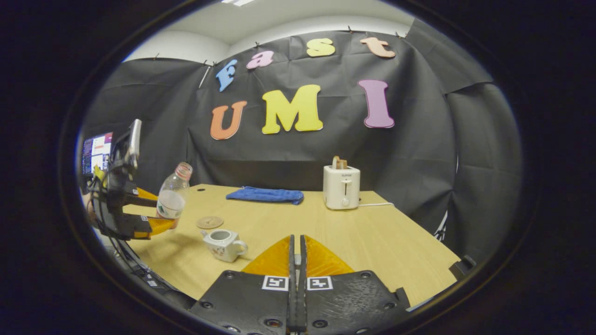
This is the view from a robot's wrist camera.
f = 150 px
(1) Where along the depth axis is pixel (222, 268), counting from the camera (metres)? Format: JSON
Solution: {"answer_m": 0.193}
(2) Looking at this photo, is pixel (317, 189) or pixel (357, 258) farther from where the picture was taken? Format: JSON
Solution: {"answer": "pixel (317, 189)"}
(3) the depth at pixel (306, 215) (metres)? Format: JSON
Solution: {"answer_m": 0.488}
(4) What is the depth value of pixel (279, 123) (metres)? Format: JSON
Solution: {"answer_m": 0.793}
